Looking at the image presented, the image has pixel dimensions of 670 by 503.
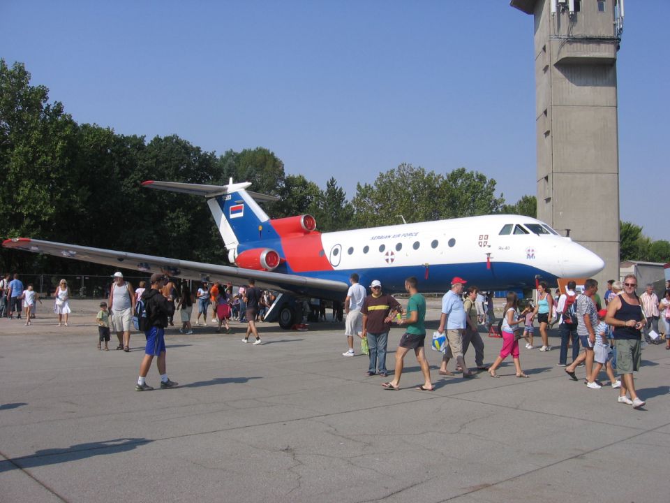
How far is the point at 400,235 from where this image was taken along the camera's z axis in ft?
66.4

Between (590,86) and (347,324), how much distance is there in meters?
29.6

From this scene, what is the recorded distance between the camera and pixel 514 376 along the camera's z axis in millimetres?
10664

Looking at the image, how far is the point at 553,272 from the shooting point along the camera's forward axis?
1614 centimetres

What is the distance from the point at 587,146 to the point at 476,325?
27.9 meters

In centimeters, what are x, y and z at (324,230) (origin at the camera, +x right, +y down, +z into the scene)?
(-119, -251, 6969)

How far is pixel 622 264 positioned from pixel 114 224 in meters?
48.6

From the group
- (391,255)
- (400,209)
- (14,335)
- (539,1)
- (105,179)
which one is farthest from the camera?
(400,209)

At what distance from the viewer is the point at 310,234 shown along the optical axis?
24359 millimetres

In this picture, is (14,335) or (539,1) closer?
(14,335)

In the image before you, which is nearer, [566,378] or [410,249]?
[566,378]

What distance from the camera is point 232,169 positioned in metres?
63.8

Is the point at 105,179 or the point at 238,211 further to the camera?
the point at 105,179

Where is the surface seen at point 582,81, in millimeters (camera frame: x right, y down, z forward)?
(15032, -10326, 35969)

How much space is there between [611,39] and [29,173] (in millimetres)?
37414

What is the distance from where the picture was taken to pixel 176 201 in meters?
51.8

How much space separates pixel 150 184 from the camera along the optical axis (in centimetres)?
2314

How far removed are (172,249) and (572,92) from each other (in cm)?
3279

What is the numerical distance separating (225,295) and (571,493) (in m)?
16.6

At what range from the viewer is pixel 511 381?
33.5 ft

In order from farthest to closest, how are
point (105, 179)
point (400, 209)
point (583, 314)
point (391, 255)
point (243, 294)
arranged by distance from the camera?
point (400, 209)
point (105, 179)
point (243, 294)
point (391, 255)
point (583, 314)

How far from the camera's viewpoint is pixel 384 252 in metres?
20.5

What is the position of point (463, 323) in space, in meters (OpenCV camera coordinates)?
(2.24, 1.25, 10.34)
